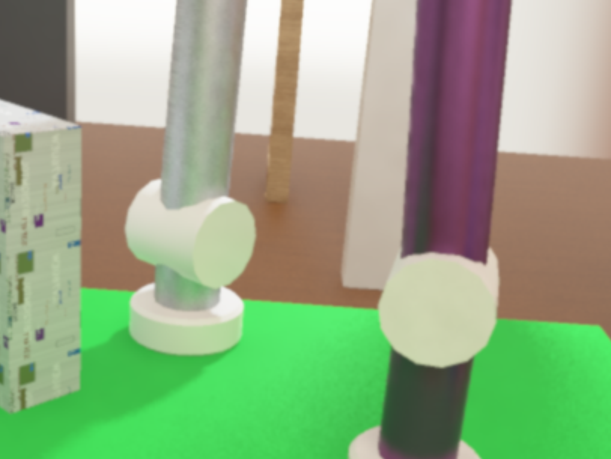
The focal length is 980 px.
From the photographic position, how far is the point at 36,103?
217.0 cm

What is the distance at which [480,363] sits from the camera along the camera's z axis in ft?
2.865

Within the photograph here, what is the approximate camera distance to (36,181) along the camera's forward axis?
0.673m

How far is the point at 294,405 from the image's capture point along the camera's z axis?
76.4 centimetres

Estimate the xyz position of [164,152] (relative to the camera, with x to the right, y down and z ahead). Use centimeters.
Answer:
(-11.7, -6.4, 81.3)

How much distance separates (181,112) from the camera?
792 millimetres

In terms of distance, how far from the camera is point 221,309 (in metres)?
0.847

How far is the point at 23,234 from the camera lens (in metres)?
0.676

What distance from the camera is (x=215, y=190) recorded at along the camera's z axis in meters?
0.813

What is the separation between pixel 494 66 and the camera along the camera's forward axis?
54.8cm
